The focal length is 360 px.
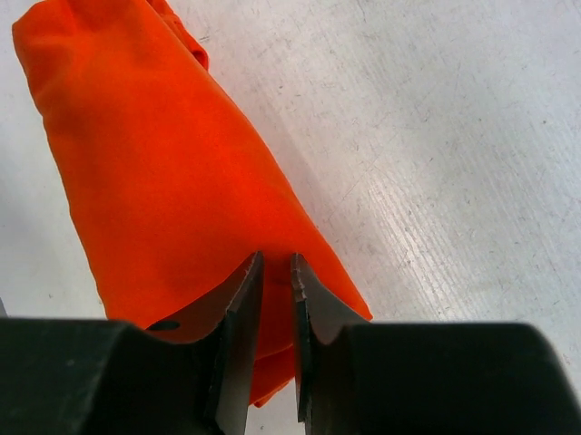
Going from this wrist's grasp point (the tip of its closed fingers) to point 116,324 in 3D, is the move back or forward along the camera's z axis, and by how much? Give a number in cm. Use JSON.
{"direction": "back", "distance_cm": 11.5}

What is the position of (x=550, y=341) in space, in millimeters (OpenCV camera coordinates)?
(132, 60, 179)

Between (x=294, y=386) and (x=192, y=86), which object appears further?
(x=294, y=386)

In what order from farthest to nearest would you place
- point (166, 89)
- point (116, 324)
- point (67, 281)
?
point (67, 281) → point (166, 89) → point (116, 324)

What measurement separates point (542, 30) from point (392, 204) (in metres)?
0.117

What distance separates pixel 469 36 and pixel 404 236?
0.113 meters

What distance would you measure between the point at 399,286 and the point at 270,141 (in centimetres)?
10.9

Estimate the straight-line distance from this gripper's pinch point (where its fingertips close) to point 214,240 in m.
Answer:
0.028

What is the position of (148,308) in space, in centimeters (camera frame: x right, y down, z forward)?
(-6.5, 3.9, 16.1)

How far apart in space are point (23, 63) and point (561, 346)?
0.315 m

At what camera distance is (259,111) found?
0.208 m

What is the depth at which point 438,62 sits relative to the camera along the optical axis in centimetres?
19.1

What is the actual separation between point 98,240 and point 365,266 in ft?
0.448

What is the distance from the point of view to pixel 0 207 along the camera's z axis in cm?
23.9

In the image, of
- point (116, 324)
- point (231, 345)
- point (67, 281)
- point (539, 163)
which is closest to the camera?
point (116, 324)

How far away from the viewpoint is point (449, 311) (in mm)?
188

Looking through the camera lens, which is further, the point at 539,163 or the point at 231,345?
the point at 539,163

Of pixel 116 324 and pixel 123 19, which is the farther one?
pixel 123 19

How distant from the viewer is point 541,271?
180 mm

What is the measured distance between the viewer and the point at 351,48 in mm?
199

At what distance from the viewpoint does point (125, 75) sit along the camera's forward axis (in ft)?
0.526

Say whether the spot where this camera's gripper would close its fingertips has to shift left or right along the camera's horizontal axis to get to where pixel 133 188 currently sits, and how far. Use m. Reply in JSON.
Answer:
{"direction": "left", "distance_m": 0.064}

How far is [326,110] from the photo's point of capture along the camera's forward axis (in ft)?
0.661

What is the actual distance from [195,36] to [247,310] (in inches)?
7.38

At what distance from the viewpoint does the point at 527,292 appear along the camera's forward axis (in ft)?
0.594

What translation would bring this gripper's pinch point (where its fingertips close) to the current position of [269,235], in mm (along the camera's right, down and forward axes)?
(-3, -11, 1)

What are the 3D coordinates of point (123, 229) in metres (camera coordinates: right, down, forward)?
(-0.077, 0.003, 0.162)
